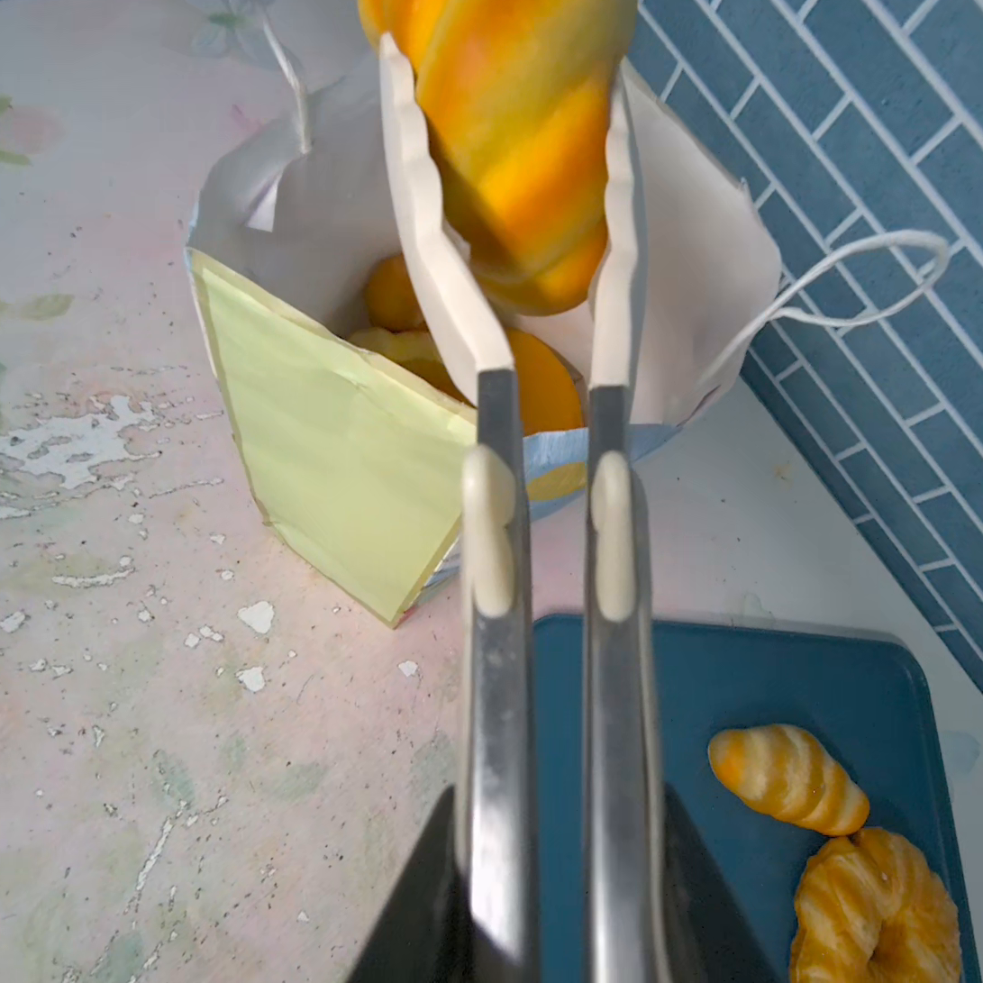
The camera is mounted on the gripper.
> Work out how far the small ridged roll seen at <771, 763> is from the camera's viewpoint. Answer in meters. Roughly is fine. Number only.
0.43
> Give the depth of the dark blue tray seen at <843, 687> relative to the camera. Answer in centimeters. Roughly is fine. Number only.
52
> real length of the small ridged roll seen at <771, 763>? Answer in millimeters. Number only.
129
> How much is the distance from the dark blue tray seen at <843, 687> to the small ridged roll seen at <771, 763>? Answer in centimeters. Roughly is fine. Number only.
13
